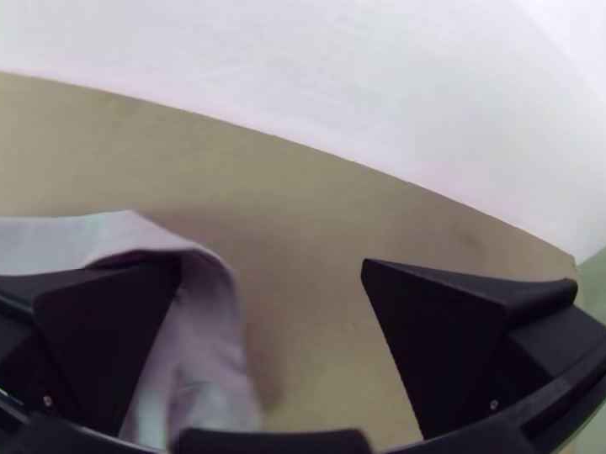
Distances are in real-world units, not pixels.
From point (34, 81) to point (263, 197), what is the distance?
0.830ft

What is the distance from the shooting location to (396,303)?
8.9 centimetres

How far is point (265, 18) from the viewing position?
154 mm

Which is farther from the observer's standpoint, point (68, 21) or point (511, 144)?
point (511, 144)

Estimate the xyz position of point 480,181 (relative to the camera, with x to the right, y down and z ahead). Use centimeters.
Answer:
(18.8, -4.2, 26.1)

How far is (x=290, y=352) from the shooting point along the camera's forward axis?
143mm

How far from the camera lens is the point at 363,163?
24.0 cm

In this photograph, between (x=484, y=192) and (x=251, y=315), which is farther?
(x=484, y=192)

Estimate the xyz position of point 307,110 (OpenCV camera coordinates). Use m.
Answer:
(0.005, -0.092, 0.216)

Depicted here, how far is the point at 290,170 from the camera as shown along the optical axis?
199 mm

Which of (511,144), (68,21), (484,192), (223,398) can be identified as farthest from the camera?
(484,192)

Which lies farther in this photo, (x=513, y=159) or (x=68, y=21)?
(x=513, y=159)

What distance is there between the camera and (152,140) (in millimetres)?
173

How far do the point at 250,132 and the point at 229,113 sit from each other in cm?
2.7

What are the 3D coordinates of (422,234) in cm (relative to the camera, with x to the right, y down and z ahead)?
(9.3, 0.7, 21.2)

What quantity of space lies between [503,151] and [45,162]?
0.386 meters

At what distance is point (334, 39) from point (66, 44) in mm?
235

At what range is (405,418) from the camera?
14.2 cm

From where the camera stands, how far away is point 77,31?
0.144 m

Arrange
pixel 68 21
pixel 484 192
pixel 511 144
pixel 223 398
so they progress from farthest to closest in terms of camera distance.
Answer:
pixel 484 192
pixel 511 144
pixel 68 21
pixel 223 398

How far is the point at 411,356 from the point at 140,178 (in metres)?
0.170

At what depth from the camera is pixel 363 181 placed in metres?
0.216

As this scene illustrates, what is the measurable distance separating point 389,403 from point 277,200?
0.147 meters
